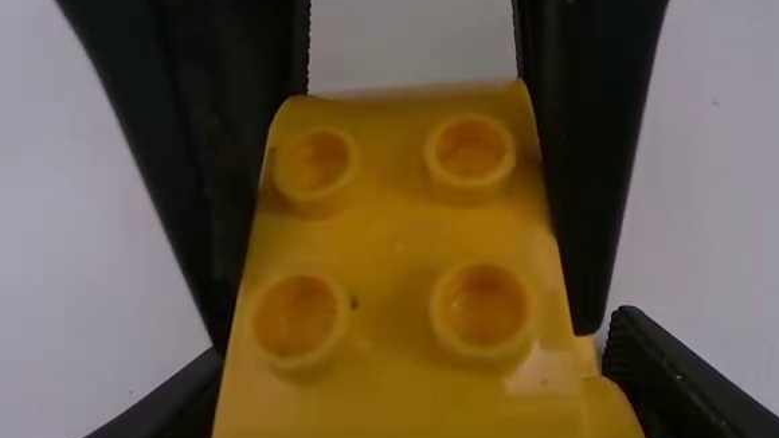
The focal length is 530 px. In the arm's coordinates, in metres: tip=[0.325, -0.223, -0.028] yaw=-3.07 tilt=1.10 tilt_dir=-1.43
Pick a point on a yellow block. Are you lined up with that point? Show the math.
Yellow block: pixel (404, 336)
Spot straight below the gripper: (444, 340)
Error right in the image ≈ 0.003 m
Error up in the image ≈ -0.014 m
Image right, in the arm's axes = (cos(yaw), sin(yaw)) = (cos(-3.07), sin(-3.07)) = (-0.997, -0.072)
Image up, in the arm's axes = (-sin(yaw), cos(yaw)) = (0.072, -0.997)
Move = error right × image right + error up × image up = 0.003 × (-0.997, -0.072) + (-0.014) × (0.072, -0.997) = (-0.004, 0.014) m
Target = tip + move = (0.325, -0.223) + (-0.004, 0.014) = (0.321, -0.209) m
Length of the move = √((-0.004)² + 0.014²) = 0.015 m
Lined up (within 0.02 m)? 0.015 < 0.02, so yes
